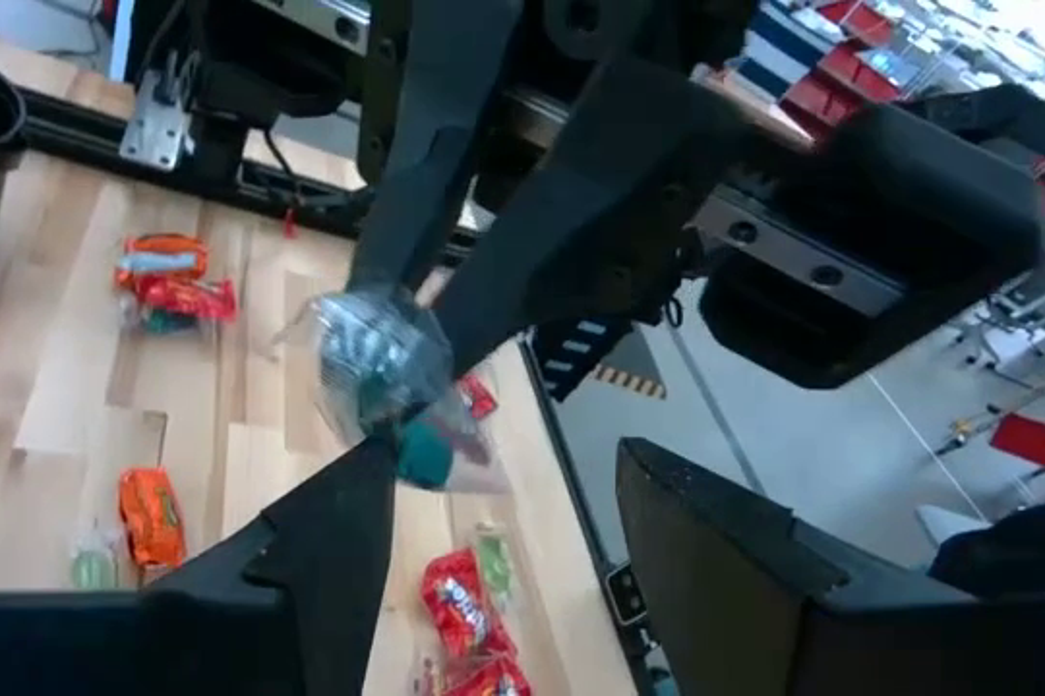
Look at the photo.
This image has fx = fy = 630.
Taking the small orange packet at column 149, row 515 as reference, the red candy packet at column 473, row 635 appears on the right side in the photo.
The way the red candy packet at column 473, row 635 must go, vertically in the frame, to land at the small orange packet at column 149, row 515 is up.
